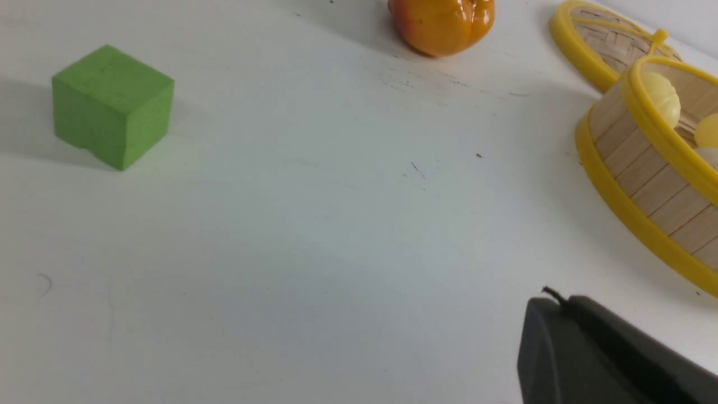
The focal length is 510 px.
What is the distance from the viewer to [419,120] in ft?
1.165

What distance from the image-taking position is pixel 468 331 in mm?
250

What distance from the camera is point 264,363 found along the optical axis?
20.0 cm

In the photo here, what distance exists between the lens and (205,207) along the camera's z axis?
9.32 inches

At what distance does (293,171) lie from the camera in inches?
10.80

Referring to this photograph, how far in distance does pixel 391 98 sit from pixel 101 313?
23.8cm

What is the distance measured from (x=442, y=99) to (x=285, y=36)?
0.124 m

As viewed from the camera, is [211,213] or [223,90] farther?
[223,90]

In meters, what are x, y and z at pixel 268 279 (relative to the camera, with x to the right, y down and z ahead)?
(-0.042, 0.032, 0.225)

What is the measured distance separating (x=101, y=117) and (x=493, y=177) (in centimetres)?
24.0

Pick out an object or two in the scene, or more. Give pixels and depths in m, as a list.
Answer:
- green cube (111, 106): 0.208 m

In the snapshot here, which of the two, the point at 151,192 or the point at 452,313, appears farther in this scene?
the point at 452,313

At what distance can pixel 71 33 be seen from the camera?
0.909ft

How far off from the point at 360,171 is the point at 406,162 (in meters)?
0.038

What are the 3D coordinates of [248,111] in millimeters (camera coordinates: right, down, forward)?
(-65, -56, 292)

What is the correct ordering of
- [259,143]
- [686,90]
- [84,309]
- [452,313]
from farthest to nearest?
[686,90] → [259,143] → [452,313] → [84,309]

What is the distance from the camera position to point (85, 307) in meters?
0.187

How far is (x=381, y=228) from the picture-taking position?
10.73 inches
